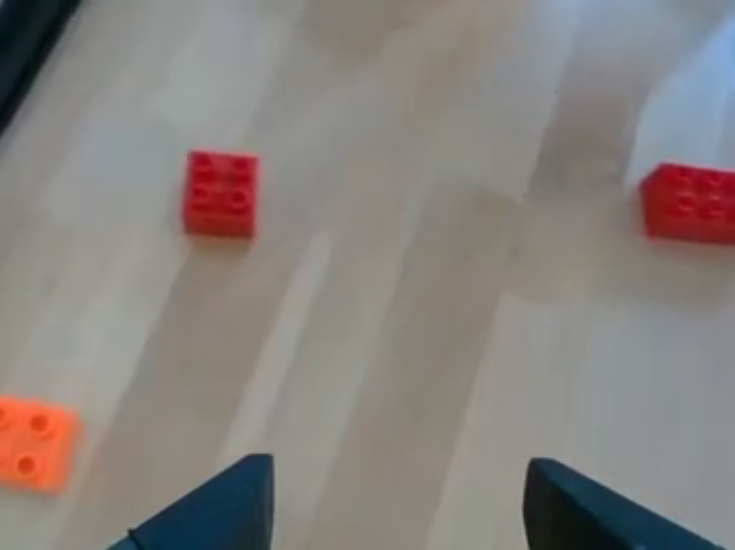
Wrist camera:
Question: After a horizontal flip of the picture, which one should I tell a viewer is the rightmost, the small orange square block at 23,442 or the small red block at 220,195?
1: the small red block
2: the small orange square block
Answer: 2

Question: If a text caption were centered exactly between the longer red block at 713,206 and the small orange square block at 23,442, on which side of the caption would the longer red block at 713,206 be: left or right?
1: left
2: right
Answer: 2

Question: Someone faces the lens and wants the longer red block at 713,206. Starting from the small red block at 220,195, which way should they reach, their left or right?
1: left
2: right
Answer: 1

